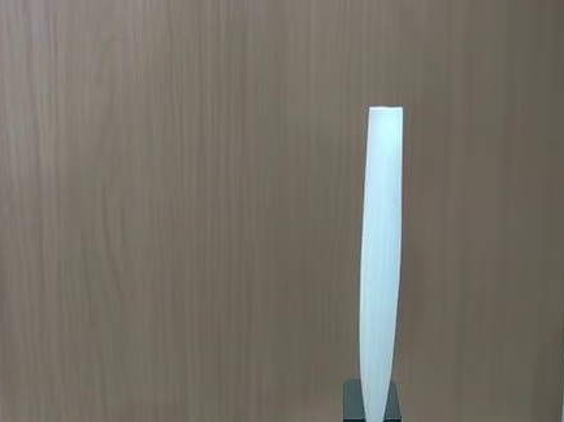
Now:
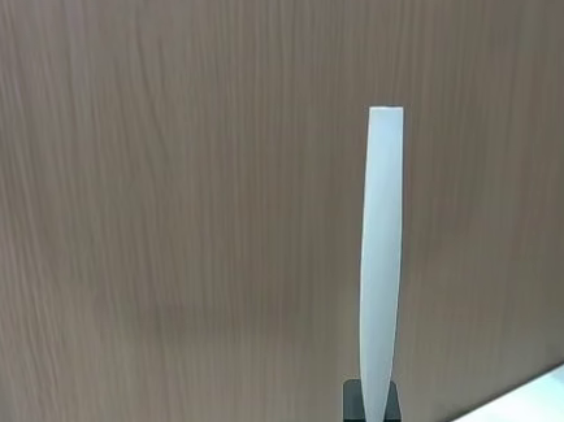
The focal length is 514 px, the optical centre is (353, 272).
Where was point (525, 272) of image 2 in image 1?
[472, 381]
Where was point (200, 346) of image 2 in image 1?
out of view
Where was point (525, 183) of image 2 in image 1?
[466, 299]
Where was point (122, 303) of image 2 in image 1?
out of view
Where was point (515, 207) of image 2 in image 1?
[458, 321]
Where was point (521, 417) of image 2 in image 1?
out of view
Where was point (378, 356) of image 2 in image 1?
moved
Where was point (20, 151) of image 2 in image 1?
out of view
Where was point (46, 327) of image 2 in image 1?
out of view
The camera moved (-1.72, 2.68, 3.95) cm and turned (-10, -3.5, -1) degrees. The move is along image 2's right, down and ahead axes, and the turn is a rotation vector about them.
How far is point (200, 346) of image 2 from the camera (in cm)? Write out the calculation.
In image 1: out of view, so can't triangulate
Depth by eye ≈ 35.8 cm
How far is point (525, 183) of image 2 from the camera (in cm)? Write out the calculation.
In image 1: (466, 299)
Lens distortion: small
Without the rotation = (466, 299) rotated by (10, 3.5, 1) degrees = (501, 211)
Shift in y = 211 - 183 = 28 px
Pixels from centre = 211 - 272 = -61 px
Depth = (focal length · move down - pixels from centre · move ahead) / shift = (514 · 2.68 - (-61) · 3.95) / 28 = (1377.52 - (-240.95)) / 28 = 1618.47 / 28 = 57.8 cm
